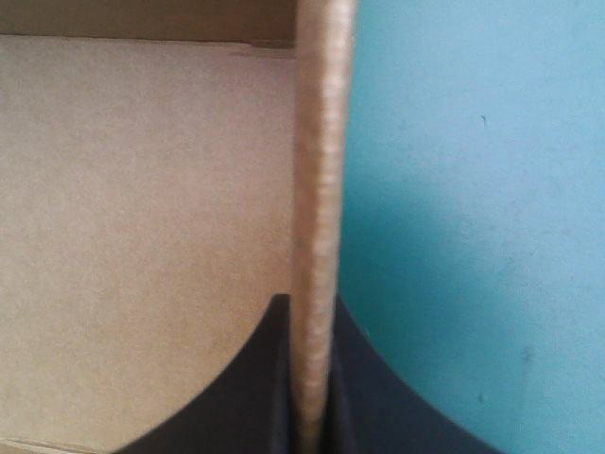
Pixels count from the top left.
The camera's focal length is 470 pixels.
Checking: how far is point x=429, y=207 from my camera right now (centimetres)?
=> 30.7cm.
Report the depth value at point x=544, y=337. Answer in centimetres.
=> 27.6cm.
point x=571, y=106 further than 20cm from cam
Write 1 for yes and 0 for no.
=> 1
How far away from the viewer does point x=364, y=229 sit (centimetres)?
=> 31.9cm.
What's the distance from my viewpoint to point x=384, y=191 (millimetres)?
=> 318mm.
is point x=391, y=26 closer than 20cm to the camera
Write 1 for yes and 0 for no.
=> 0
